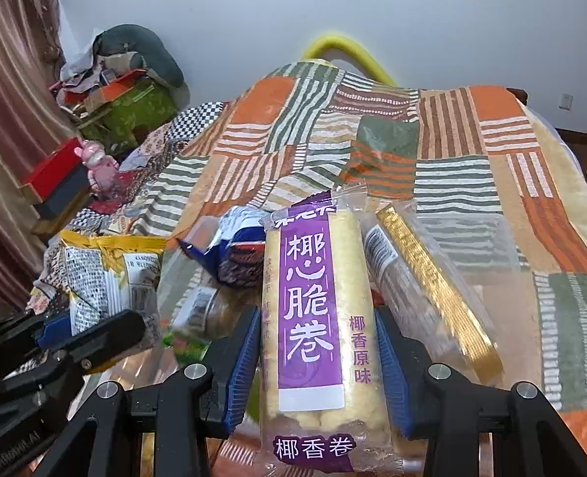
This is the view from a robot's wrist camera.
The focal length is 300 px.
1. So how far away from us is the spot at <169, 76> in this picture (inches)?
approximately 56.2 in
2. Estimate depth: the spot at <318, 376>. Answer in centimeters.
approximately 8.9 cm
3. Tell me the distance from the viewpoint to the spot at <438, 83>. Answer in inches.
approximately 48.7 in
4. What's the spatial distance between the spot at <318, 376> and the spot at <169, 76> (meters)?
approximately 1.793 m
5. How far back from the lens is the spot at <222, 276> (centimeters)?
approximately 20.2 cm
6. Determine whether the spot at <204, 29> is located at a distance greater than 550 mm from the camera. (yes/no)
yes
